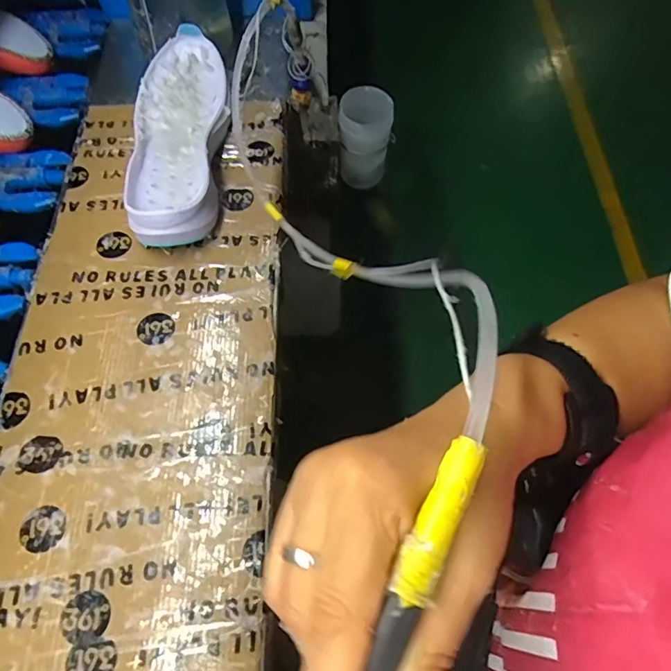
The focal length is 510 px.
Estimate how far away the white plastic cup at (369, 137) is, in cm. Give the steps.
Endpoints: (365, 85), (365, 189)
Actual size: about 15.1 cm
Size in pixels = 189 - 85 = 104 px
Depth = focal length * actual size / size in pixels = 510 * 15.1 / 104 = 74.0 cm
